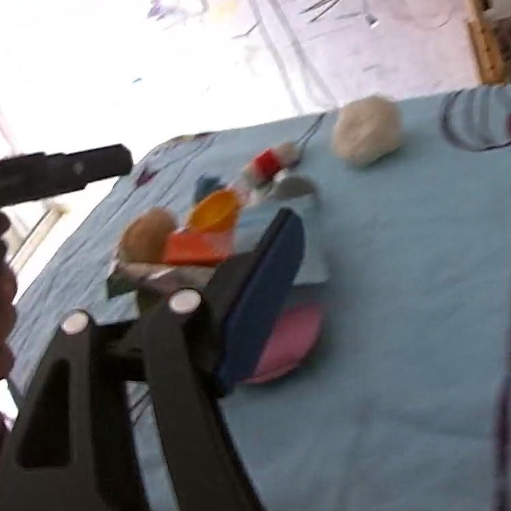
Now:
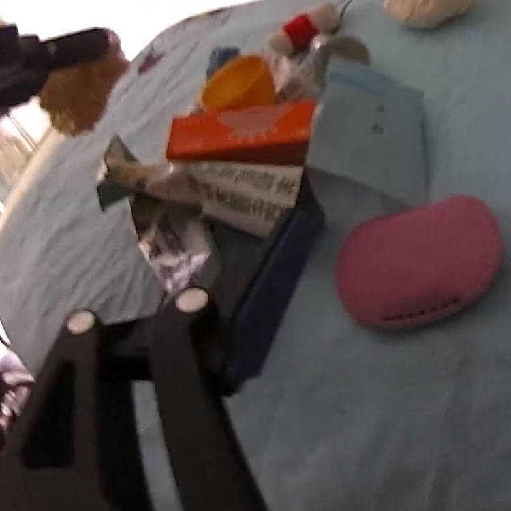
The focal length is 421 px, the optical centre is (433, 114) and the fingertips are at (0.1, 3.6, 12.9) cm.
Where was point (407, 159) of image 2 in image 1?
[338, 273]
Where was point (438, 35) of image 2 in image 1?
[372, 171]
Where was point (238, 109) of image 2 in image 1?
[217, 231]
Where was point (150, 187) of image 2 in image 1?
[150, 281]
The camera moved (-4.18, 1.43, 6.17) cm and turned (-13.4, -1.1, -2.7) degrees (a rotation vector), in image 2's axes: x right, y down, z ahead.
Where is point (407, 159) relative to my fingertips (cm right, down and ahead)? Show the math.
Same point in image 1: (338, 273)
Lens distortion: too large to triangulate
Depth ≈ 17.3 cm
Right of the camera = (x - centre x) * depth / focal length = (407 - 433) * 17.3 / 421 = -1.1 cm
Down from the camera = (y - centre y) * depth / focal length = (159 - 114) * 17.3 / 421 = 1.8 cm
Offset = (right, down, depth) - fingertips = (-1.1, 1.8, 17.3) - (0.1, 3.6, 12.9) = (-1.2, -1.8, 4.4) cm
Between the fingers? no
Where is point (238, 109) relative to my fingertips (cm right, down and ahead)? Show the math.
Same point in image 1: (217, 231)
Lens distortion: too large to triangulate
Depth ≈ 18.6 cm
Right of the camera ≈ -9.3 cm
Down from the camera ≈ -0.3 cm
Offset = (right, down, depth) - fingertips = (-9.3, -0.3, 18.6) - (0.1, 3.6, 12.9) = (-9.4, -3.9, 5.7) cm
Between the fingers? no
